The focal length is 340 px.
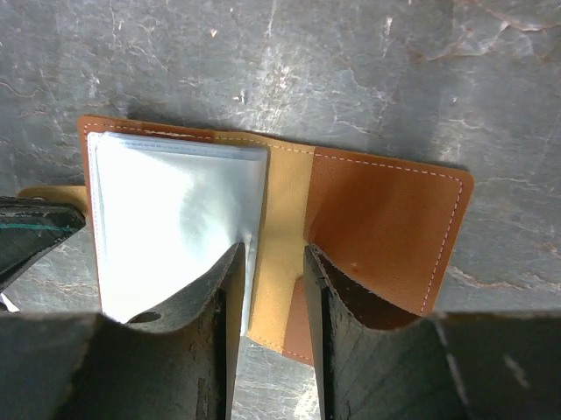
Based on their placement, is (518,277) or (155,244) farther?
(155,244)

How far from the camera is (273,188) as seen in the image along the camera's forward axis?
0.146 m

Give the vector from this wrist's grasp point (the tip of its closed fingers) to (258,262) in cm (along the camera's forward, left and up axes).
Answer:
(1.2, 0.8, -0.6)

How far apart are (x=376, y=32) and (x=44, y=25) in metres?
0.149

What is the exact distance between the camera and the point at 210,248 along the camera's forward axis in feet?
0.499

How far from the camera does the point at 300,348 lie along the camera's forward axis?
0.562ft

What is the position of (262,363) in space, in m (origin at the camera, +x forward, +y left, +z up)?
(0.187, 0.009, -0.083)

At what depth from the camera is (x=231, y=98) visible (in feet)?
0.463

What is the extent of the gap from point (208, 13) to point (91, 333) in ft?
0.438

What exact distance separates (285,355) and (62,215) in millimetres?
134

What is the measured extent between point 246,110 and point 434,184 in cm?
7.8

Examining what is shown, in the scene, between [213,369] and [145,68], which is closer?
[213,369]

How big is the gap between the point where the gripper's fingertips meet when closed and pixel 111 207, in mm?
75

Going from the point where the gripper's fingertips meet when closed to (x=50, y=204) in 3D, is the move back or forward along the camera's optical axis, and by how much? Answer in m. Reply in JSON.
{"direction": "forward", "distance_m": 0.024}

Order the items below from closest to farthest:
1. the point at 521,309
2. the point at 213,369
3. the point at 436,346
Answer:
the point at 436,346, the point at 213,369, the point at 521,309

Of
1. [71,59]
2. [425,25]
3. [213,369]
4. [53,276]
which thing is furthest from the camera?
[53,276]

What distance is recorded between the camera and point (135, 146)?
0.138m

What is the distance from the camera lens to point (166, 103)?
0.495ft

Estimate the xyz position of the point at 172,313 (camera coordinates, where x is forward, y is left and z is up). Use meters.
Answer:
(0.077, 0.024, -0.023)

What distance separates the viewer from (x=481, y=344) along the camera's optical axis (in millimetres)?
32

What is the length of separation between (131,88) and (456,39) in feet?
0.431

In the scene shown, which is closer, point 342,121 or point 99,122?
point 342,121

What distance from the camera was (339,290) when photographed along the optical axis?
0.092 m

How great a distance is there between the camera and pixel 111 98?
0.158 meters

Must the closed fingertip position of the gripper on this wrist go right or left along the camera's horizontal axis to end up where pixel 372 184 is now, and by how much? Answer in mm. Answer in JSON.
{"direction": "right", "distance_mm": 38}

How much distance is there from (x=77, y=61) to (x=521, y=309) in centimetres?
21.9

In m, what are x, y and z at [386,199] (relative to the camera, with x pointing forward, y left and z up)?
(0.132, -0.041, 0.004)
